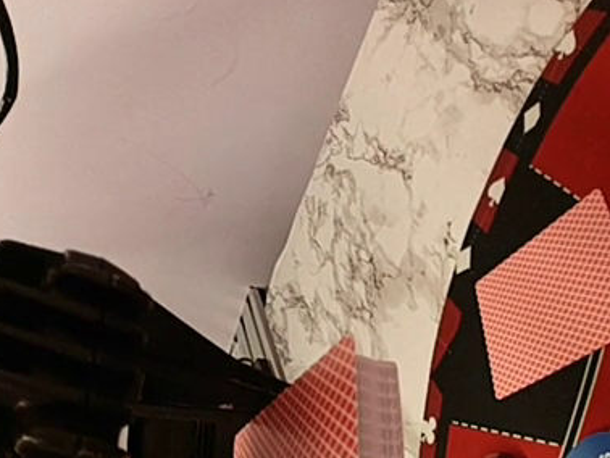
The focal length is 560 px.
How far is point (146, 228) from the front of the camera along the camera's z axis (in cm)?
62.7

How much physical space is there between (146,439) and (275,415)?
1.008ft

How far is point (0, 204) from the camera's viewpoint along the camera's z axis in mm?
575

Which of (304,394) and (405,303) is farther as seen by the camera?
(405,303)

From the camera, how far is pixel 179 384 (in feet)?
0.540

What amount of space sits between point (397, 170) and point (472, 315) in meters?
0.145

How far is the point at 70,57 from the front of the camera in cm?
51.0

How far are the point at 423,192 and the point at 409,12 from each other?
173mm

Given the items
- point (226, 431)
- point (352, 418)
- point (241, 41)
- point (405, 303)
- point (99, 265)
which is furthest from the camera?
point (241, 41)

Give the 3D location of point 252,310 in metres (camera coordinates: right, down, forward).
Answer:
(-0.063, 0.096, 0.655)

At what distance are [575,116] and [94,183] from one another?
500mm

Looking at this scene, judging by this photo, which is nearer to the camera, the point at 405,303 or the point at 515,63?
the point at 515,63

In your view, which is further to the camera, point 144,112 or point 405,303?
point 144,112

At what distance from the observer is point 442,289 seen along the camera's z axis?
1.006 feet

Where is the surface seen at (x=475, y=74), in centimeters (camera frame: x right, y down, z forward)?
(10.2, -9.6, 32.1)

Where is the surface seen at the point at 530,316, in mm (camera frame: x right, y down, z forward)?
(101, 38, 233)

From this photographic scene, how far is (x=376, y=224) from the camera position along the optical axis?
400 mm

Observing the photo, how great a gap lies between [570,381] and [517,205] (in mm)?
93

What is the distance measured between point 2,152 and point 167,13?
9.11 inches

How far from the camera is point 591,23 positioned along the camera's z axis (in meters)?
0.230

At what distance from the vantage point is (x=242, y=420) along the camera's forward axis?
0.610 ft

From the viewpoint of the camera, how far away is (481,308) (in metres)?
0.267

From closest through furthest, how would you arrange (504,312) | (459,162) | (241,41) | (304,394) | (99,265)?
(99,265), (304,394), (504,312), (459,162), (241,41)
